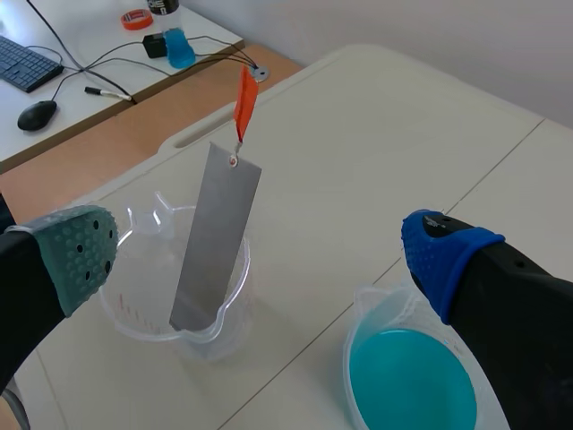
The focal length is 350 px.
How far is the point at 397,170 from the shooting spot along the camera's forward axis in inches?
14.02

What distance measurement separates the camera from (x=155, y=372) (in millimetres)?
260

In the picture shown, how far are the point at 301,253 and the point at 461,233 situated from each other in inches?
8.83

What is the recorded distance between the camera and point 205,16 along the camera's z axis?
1075 mm

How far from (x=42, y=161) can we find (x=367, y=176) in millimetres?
711

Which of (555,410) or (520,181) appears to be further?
(520,181)

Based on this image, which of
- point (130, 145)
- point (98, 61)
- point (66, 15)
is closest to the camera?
point (130, 145)

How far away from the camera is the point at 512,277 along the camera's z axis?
7.4 centimetres

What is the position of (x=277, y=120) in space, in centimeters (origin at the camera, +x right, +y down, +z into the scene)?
(-1.7, -10.9, 41.5)

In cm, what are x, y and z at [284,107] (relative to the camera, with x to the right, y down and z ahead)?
(-0.9, -12.9, 42.7)

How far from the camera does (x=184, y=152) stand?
390mm

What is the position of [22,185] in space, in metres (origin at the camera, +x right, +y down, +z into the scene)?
(-0.537, -0.054, 0.691)

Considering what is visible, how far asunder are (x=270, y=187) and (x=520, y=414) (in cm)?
30.1

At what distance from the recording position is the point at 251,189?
0.207m

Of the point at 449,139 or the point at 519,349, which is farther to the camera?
the point at 449,139

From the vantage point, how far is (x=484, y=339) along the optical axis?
0.083 m

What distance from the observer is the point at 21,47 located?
0.981m

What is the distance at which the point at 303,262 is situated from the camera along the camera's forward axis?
0.305 m

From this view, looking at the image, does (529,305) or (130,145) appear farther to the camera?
(130,145)

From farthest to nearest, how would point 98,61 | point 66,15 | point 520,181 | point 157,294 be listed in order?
1. point 66,15
2. point 98,61
3. point 520,181
4. point 157,294

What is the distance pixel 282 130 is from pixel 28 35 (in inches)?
44.21

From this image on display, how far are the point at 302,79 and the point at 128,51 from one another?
0.731 meters

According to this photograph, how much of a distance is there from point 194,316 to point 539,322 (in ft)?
0.749
